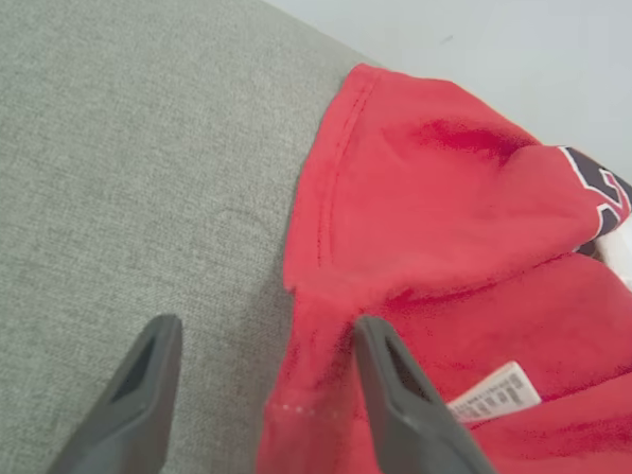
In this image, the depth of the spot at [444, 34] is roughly 574 millimetres.
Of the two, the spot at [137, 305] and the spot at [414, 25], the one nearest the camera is the spot at [137, 305].
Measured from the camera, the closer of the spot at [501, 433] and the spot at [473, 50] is the spot at [501, 433].
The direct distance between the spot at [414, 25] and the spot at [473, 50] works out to 71 millimetres.
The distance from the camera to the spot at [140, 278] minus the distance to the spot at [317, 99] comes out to -132 millimetres.
